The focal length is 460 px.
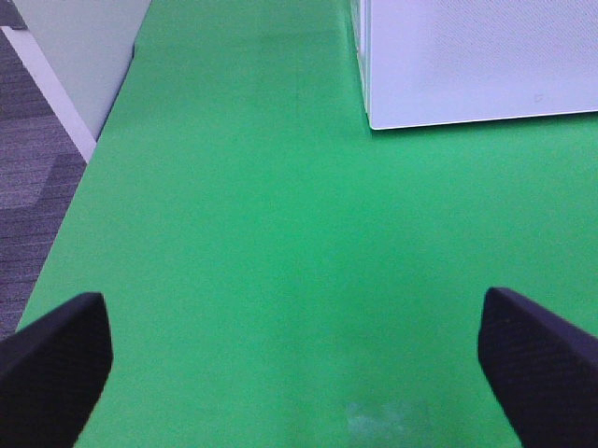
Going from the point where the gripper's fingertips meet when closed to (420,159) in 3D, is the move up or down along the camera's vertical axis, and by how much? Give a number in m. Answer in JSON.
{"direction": "up", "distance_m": 0.082}

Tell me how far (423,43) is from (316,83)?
0.687ft

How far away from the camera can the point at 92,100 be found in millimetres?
615

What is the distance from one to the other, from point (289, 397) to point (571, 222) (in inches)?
12.24

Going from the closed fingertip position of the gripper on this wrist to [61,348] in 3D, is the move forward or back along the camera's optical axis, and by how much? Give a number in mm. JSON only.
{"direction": "back", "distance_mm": 24}

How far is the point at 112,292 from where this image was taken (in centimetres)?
44.9

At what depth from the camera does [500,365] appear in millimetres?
112

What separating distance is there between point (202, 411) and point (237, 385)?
0.107ft

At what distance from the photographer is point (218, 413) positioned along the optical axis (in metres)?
0.364

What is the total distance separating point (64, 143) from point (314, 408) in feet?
6.680

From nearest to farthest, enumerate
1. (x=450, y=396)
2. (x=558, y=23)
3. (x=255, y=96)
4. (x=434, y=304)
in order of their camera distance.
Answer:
(x=450, y=396) < (x=434, y=304) < (x=558, y=23) < (x=255, y=96)

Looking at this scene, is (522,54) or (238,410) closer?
(238,410)

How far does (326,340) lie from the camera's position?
394 mm

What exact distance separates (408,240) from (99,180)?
14.48 inches

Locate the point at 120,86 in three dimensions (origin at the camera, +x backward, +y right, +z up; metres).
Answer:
(-0.699, -0.267, 0.177)

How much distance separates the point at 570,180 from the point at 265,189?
31.9cm

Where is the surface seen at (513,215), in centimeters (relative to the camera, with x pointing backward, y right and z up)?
(-45.8, 21.3, -1.1)

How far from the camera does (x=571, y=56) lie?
477mm

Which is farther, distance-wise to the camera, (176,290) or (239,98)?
(239,98)

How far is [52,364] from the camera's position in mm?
94

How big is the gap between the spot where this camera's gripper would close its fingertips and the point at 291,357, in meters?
0.284

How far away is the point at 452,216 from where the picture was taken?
465mm

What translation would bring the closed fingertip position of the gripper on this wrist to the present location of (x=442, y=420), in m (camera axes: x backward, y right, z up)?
(-0.223, 0.107, -0.129)

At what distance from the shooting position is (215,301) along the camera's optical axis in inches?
16.93

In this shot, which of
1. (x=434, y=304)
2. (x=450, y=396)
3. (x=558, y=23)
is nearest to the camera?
(x=450, y=396)

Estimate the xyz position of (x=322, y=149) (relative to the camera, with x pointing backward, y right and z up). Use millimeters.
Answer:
(-549, 30, 64)
